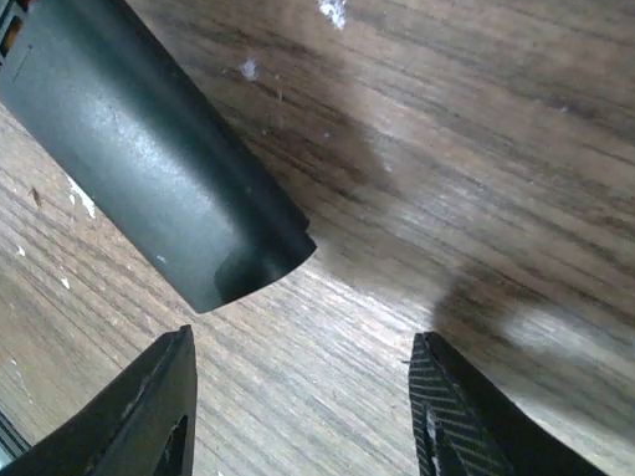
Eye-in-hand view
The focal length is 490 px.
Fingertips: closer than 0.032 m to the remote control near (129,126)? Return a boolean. false
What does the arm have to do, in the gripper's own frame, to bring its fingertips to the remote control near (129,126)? 0.033 m to the left, 0.046 m up and 0.008 m forward
